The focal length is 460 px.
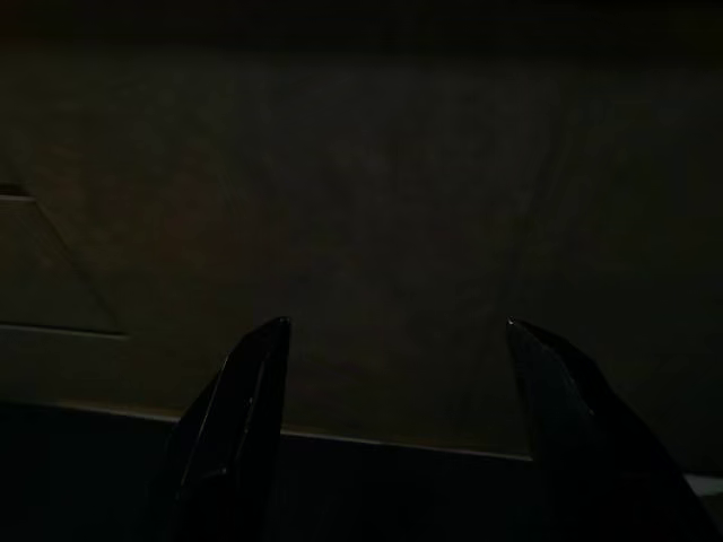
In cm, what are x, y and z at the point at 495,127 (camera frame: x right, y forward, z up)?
(10.4, 34.4, 10.0)

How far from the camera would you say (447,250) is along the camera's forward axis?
43.9 centimetres

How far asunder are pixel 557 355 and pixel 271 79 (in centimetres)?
30.3

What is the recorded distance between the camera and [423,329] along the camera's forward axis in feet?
1.743

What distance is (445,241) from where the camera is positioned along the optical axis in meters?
0.431

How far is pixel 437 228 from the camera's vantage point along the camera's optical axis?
0.421 m

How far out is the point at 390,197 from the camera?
0.399m

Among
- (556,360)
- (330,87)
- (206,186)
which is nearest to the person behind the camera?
(556,360)

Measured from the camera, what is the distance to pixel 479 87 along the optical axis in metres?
0.323

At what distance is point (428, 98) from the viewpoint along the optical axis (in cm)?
33.3

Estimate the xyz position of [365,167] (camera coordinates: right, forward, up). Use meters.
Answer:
(0.006, 0.380, 0.076)

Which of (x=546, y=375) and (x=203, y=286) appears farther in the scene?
(x=203, y=286)

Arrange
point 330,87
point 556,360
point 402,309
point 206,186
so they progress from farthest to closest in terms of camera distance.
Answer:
1. point 402,309
2. point 206,186
3. point 330,87
4. point 556,360

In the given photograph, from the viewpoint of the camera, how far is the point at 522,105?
12.99 inches

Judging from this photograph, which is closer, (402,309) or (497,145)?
(497,145)

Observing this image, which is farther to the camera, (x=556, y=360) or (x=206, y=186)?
(x=206, y=186)

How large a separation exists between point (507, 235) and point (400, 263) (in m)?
0.106

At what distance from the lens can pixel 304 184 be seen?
0.398 m

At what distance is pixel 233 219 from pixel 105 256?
0.547 feet

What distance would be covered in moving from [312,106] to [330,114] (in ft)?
0.048

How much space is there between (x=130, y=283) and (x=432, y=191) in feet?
1.174

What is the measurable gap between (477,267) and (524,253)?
0.152 feet

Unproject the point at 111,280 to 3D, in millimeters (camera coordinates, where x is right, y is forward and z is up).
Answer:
(-281, 522, -24)
